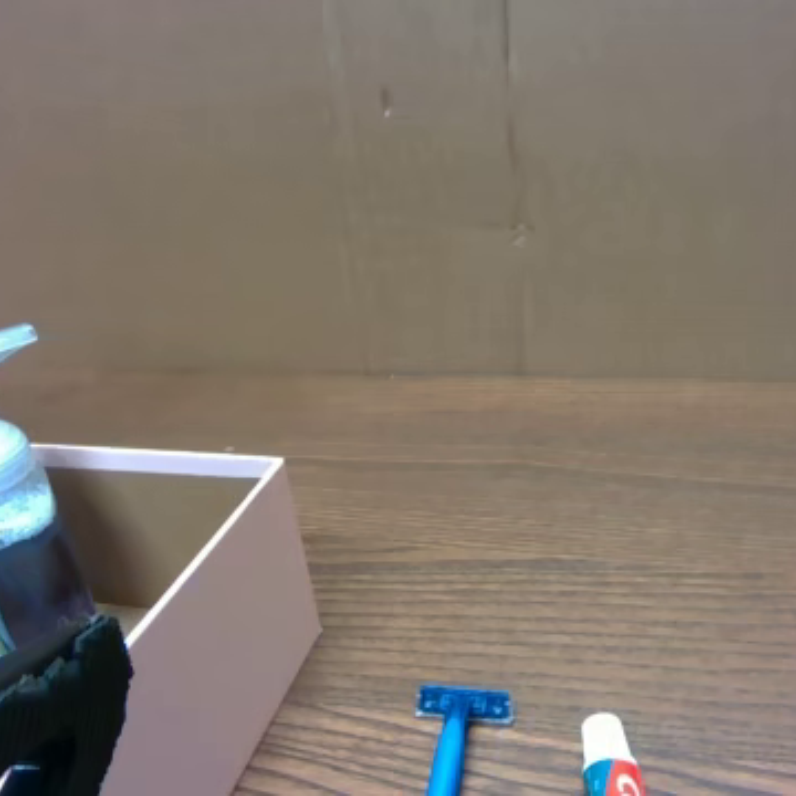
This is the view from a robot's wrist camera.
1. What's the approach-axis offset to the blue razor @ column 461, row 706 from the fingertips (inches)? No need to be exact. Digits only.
6
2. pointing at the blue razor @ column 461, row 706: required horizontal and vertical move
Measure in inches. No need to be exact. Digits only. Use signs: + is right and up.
(0, -7)
